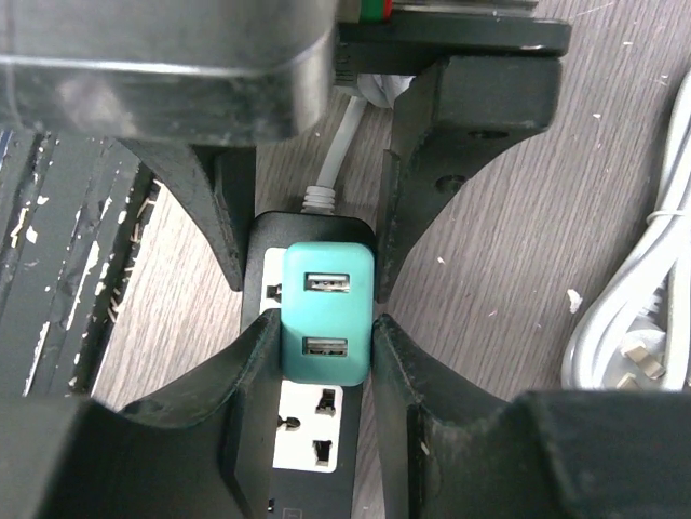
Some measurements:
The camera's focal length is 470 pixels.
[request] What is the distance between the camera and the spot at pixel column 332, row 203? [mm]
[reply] approximately 191 mm
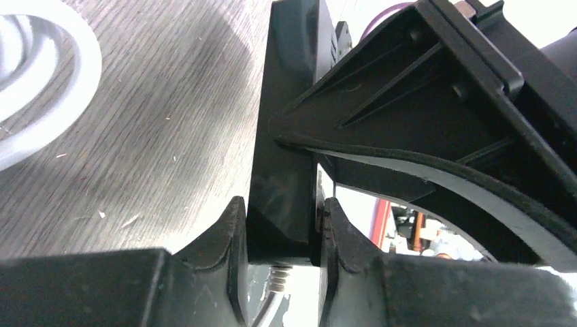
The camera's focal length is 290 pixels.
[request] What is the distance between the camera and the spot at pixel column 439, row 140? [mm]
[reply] approximately 101 mm
